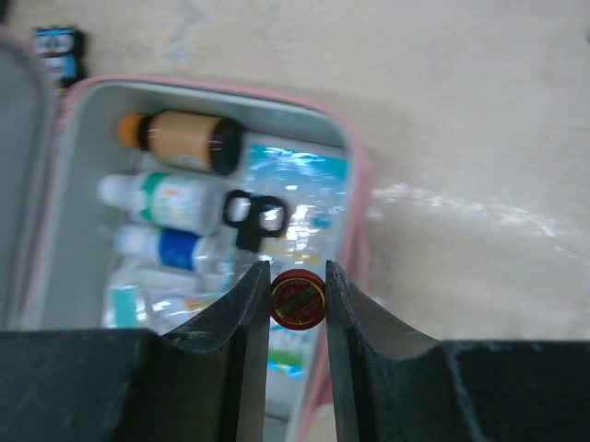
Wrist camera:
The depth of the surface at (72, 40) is 344 millimetres.
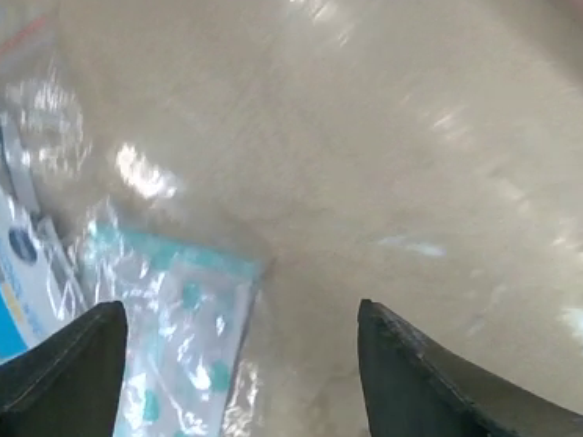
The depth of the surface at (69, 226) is 230 millimetres.
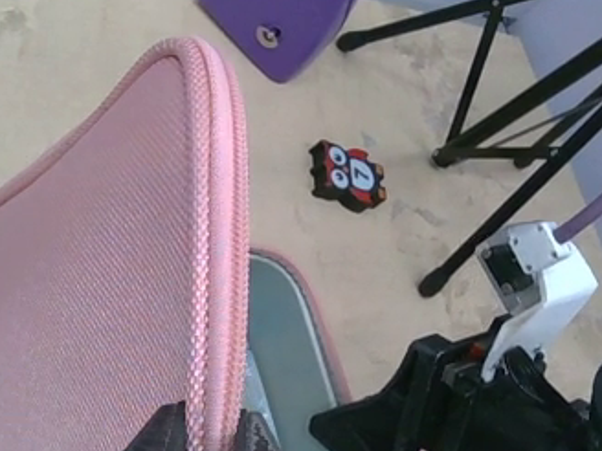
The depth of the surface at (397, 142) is 718 millimetres.
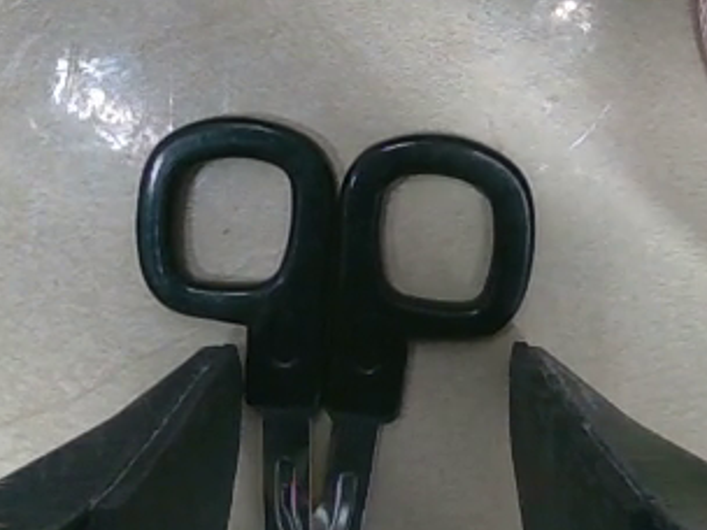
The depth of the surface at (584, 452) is 96 millimetres.
